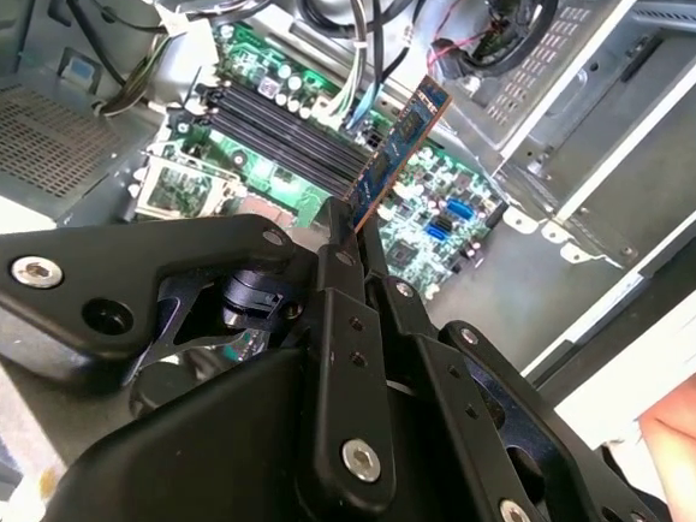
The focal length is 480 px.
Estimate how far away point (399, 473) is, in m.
0.072
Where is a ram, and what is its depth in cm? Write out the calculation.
Position in the image: (397, 149)
Edges: (353, 211), (439, 86)
Apparent size = sqrt((439 - 353)^2 + (211 - 86)^2) = 152 px
Physical size ≈ 4.5 cm
Distance from the camera = focal length * physical size / apparent size = 480 * 4.5 / 152 = 14.2 cm
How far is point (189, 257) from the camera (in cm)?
9.0
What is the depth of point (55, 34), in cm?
31.1
